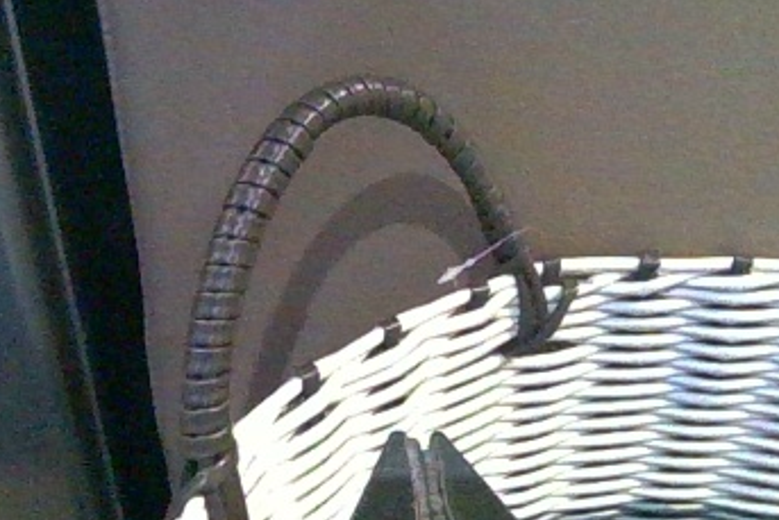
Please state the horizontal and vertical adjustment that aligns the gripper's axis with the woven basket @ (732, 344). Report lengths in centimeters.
right: 13.9 cm, then down: 12.1 cm
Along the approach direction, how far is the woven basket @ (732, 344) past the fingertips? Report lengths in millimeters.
roughly 188 mm
